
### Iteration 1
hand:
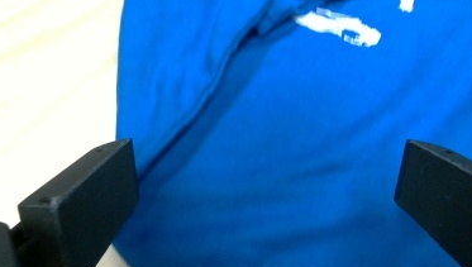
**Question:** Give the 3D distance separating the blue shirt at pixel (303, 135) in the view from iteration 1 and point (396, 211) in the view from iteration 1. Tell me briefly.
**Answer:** It's about 4 centimeters.


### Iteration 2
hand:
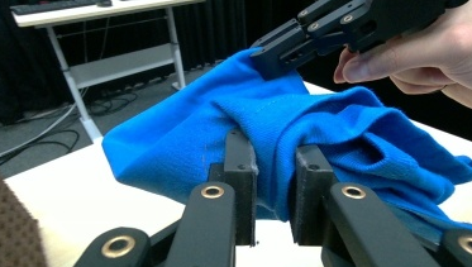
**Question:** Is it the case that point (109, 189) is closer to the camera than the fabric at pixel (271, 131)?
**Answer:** nope

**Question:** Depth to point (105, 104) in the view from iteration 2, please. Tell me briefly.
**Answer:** Close to 216 centimeters.

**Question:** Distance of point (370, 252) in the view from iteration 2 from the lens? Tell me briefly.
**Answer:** Estimated at 5 centimeters.

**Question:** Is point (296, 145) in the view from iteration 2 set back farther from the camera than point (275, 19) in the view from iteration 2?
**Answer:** nope

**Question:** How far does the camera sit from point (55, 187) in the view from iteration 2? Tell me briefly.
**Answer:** 38 centimeters or so.

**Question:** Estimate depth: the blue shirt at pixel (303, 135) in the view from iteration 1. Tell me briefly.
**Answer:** It's 11 centimeters away.

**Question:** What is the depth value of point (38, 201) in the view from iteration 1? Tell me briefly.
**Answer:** The camera is 6 centimeters from point (38, 201) in the view from iteration 1.

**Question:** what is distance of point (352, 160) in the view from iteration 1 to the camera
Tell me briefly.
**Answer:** Point (352, 160) in the view from iteration 1 sits about 10 centimeters away.

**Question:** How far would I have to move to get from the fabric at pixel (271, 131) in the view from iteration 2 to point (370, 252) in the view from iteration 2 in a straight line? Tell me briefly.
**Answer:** 5 centimeters or so.

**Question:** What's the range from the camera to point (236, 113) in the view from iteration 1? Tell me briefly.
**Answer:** I'd say 11 centimeters.

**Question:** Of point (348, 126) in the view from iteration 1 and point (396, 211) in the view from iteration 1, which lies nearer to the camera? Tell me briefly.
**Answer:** Point (396, 211) in the view from iteration 1 is the nearer one.

